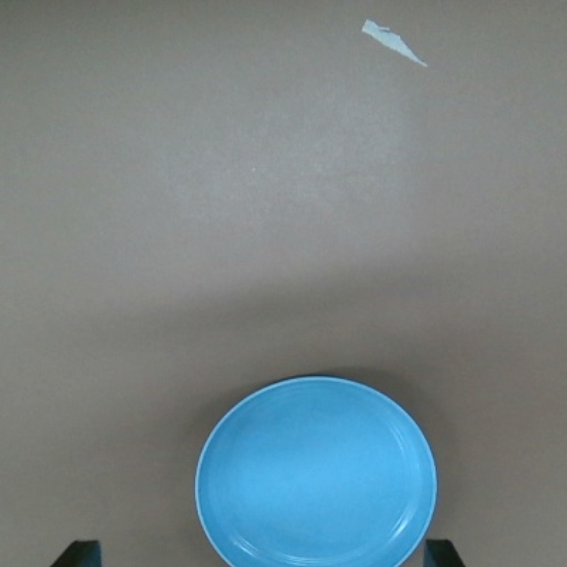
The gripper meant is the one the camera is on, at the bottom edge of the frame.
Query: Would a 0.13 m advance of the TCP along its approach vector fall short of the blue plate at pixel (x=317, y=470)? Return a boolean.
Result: True
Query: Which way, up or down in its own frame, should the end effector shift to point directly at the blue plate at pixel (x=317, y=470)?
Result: Down.
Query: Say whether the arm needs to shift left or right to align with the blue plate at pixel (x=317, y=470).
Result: Right.
